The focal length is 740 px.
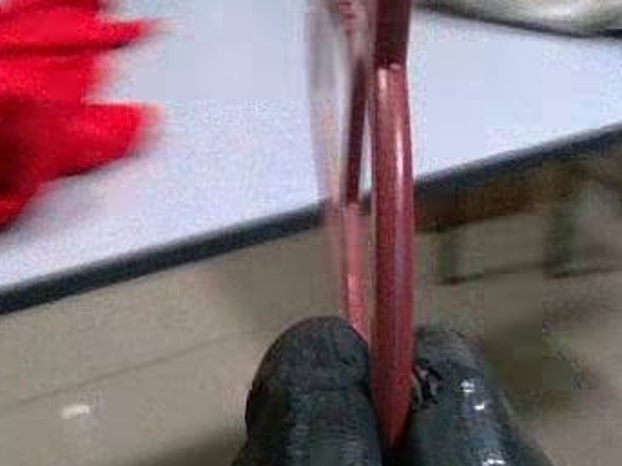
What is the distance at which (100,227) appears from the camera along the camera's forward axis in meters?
0.366

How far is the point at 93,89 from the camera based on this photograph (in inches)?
21.78

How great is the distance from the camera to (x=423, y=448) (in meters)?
0.066

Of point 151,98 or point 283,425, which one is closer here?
point 283,425

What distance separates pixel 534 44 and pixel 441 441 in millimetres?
616

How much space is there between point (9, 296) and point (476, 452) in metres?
0.294

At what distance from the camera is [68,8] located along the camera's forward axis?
0.695m

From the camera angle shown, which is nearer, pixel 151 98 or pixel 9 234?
pixel 9 234

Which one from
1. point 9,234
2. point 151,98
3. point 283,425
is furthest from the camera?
point 151,98

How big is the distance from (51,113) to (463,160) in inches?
8.84

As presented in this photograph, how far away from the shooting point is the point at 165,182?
16.20 inches

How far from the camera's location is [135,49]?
26.51 inches

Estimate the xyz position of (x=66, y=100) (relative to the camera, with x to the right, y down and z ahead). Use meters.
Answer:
(-0.141, -0.076, 0.437)

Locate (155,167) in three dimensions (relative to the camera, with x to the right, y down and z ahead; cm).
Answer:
(-8.9, -3.7, 43.0)

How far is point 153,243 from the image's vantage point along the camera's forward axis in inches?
13.72

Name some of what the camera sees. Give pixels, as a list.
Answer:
- thin red hanger (387, 194)

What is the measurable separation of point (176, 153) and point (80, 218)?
0.298 ft

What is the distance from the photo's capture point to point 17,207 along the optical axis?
1.175 feet
